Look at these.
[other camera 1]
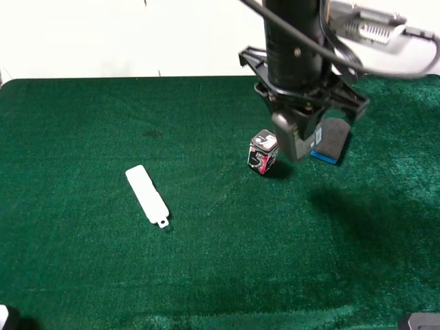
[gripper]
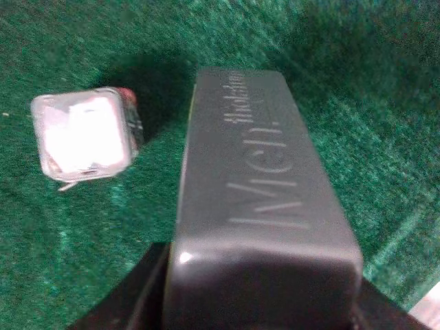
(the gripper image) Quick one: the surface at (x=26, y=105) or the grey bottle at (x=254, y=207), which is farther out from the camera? The surface at (x=26, y=105).
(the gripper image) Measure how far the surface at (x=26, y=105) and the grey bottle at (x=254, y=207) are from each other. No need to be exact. 0.24 m.
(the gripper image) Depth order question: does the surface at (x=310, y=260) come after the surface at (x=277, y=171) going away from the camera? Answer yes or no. No.
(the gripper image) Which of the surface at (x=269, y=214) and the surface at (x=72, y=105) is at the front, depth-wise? The surface at (x=269, y=214).
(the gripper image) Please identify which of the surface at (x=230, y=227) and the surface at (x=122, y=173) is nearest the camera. The surface at (x=230, y=227).
